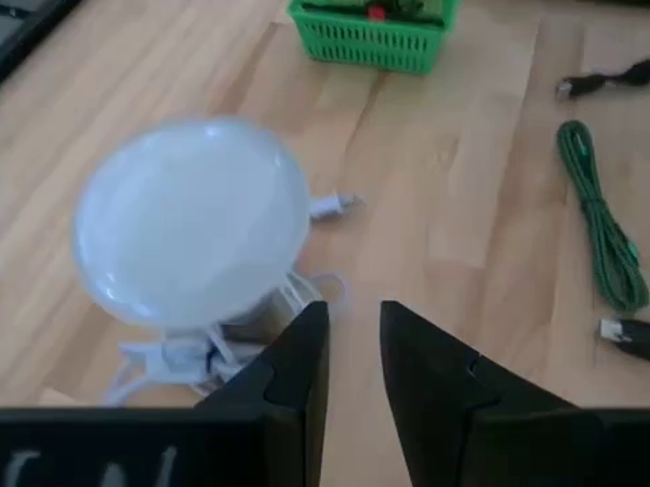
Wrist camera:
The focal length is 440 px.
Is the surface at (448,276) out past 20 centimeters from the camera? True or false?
True.
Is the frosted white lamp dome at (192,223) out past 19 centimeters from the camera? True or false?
False.
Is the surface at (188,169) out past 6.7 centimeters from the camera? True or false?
True.
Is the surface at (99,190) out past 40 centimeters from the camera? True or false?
False.
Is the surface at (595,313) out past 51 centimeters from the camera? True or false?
False.
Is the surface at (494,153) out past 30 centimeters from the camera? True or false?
True.
